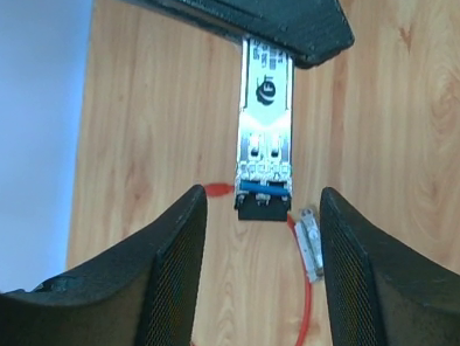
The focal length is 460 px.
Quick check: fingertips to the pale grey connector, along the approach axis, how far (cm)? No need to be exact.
12 cm

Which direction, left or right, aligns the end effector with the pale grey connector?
Right

